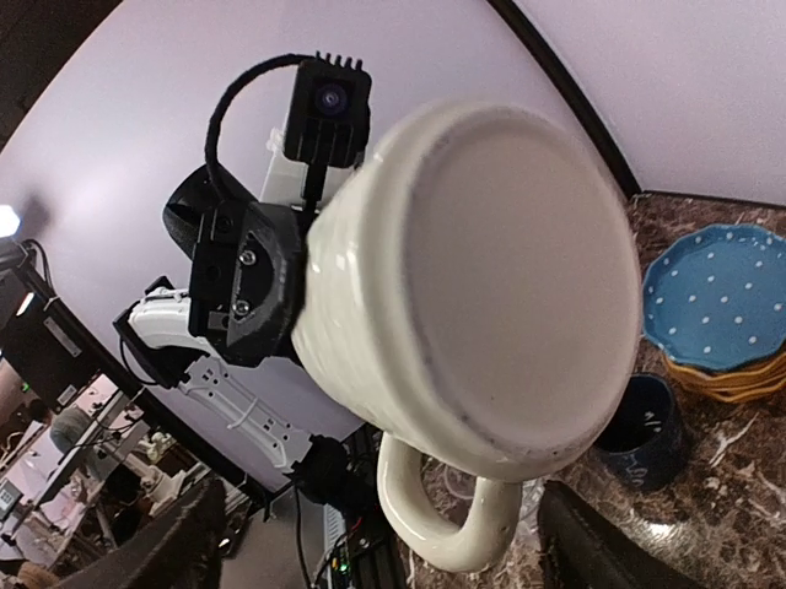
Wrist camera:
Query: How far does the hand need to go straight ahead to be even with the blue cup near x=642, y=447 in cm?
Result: Estimated 13.7 cm.
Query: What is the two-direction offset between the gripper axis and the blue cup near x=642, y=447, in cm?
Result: The in-plane displacement from the gripper axis to the blue cup near x=642, y=447 amounts to 20.8 cm right and 14.2 cm down.
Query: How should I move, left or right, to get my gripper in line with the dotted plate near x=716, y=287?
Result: Right!
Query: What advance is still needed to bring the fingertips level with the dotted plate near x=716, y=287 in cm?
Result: 25.7 cm or so.
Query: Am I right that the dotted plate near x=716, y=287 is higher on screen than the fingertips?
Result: Yes.
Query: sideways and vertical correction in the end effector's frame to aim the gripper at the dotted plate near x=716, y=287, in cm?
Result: The gripper should go 35.3 cm right and 5.5 cm down.
